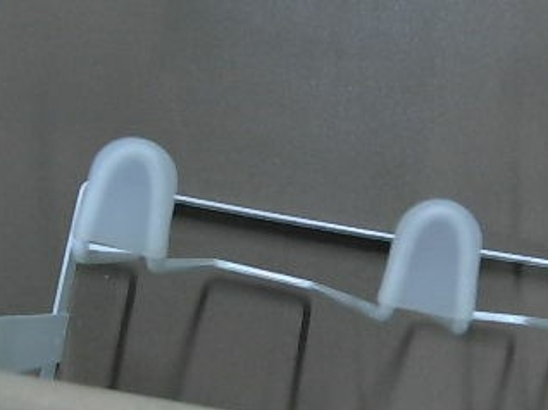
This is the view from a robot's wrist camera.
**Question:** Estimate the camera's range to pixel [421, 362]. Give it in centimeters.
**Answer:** Pixel [421, 362] sits about 32.1 cm away.

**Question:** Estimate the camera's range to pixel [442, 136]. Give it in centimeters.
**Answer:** That's 33.5 cm.

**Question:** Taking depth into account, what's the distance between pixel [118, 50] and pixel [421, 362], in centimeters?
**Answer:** Straight line: 18.2 cm.

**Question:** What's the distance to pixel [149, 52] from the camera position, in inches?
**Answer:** About 13.5 in.

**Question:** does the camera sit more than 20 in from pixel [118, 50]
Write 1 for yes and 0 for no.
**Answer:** 0

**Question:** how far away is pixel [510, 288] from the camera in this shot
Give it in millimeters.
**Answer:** Roughly 325 mm from the viewpoint.

